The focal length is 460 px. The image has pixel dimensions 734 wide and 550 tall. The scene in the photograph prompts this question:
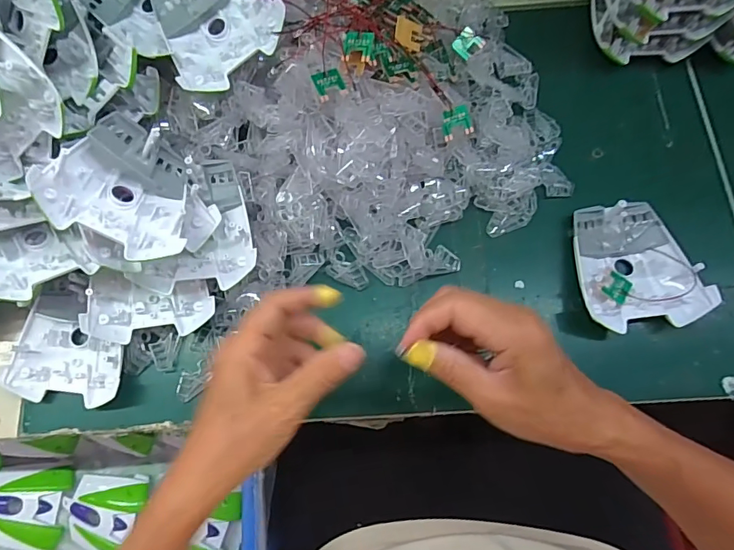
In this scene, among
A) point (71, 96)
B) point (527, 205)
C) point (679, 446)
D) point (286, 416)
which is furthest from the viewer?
point (527, 205)

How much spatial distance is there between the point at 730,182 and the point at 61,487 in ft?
2.54

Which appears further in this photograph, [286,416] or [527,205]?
[527,205]

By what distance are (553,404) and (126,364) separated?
0.33 metres

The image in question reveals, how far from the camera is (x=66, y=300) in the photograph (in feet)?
1.26

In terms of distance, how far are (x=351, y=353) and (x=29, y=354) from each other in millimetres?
293

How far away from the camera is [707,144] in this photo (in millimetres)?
482

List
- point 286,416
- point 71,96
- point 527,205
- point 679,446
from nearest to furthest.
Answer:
point 286,416
point 679,446
point 71,96
point 527,205

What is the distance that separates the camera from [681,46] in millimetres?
490

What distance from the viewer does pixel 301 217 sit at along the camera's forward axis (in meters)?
0.39

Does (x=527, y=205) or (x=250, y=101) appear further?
(x=527, y=205)

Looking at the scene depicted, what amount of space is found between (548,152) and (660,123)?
0.408 ft

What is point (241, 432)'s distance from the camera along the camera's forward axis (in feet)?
0.83

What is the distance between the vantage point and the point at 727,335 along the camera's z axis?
42.8 centimetres

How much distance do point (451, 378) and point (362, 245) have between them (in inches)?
6.41

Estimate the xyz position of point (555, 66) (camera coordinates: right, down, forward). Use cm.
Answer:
(19.1, -21.5, 50.2)

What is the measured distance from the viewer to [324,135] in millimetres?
381

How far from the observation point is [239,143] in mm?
404

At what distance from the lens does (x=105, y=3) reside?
397 mm

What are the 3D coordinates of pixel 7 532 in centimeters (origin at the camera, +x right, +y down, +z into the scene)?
(-41.3, 29.6, 49.2)

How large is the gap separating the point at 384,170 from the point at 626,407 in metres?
0.24

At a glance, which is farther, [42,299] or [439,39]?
[439,39]

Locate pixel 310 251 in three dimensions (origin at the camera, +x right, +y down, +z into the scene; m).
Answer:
(-0.051, -0.020, 0.405)
